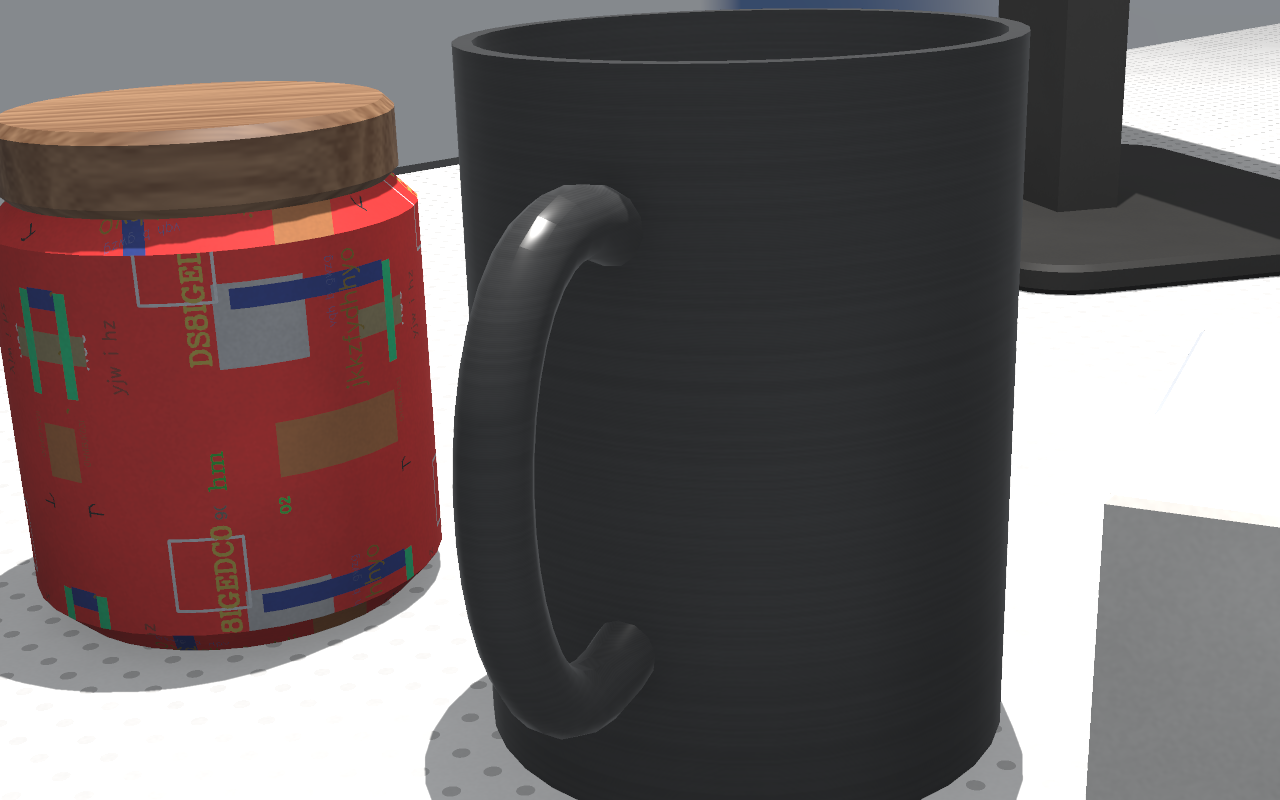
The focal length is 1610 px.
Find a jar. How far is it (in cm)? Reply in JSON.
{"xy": [217, 358], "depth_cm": 27.8}
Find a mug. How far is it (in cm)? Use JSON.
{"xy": [740, 395], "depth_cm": 21.8}
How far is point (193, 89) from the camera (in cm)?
32.6
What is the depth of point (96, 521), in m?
0.290
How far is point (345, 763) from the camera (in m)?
0.261
